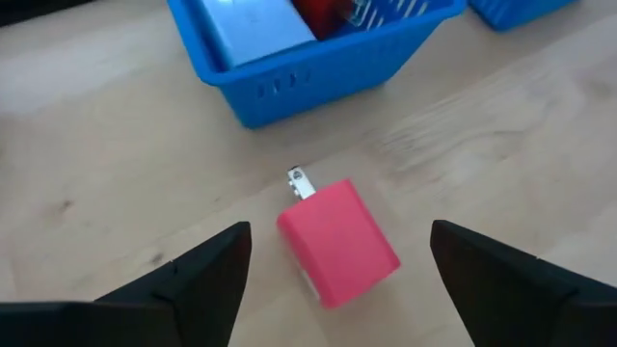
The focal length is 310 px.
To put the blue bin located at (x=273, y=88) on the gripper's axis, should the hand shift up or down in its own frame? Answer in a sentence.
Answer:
In the gripper frame, pointing straight at the blue bin located at (x=273, y=88) requires the gripper to move up.
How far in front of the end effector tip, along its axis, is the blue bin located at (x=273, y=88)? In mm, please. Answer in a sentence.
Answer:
Along the tool axis, the blue bin located at (x=273, y=88) sits beyond the tool tip by 38 millimeters.
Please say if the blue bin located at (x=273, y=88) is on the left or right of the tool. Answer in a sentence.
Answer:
With respect to the fingers, the blue bin located at (x=273, y=88) is located on the left.
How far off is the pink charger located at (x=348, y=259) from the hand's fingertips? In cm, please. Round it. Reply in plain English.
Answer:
Straight-line range from the fingertips to the pink charger located at (x=348, y=259): 1 centimeter.
